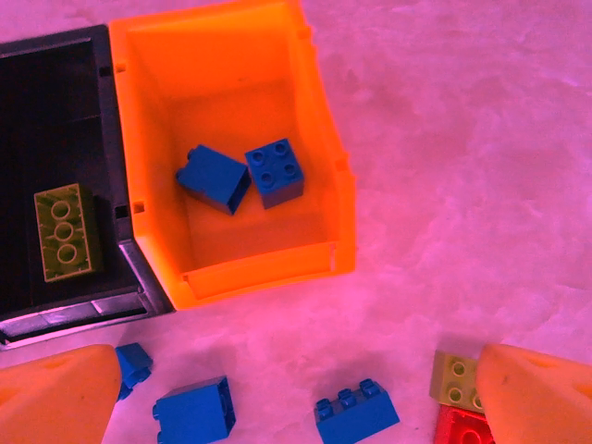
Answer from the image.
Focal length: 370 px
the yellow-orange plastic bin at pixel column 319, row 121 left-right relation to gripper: right
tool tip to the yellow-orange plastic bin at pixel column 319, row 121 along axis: 14.8 centimeters
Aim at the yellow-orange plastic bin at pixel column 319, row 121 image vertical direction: up
